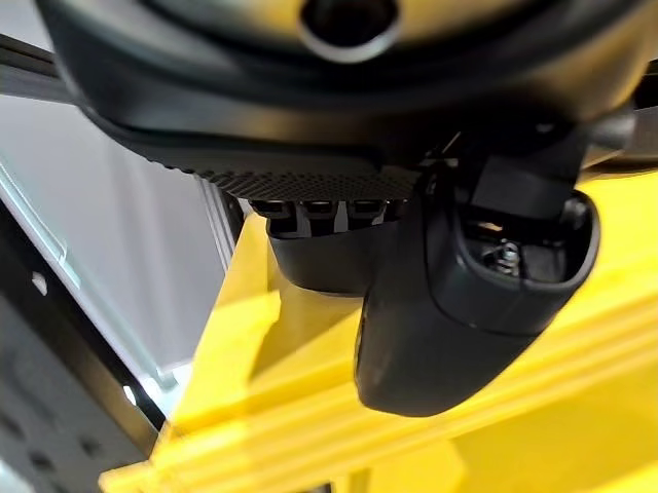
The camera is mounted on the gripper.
### Straight-line distance, point (574, 133) to point (265, 355), in centimeters? Format: JSON
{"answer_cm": 10.4}

### If I drew a straight line from point (391, 330) to point (198, 135), how long would it be, in centimeters? Format: JSON
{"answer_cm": 5.6}

### What's the distance from my viewpoint to point (497, 359), in centimeters? Format: JSON
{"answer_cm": 6.6}

### Tell me if point (198, 135) is beyond 2.6 cm from the camera. Format: JSON
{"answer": true}

### Point (265, 355) vs point (574, 133): is the first one nearer the camera? Format: JSON
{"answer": false}

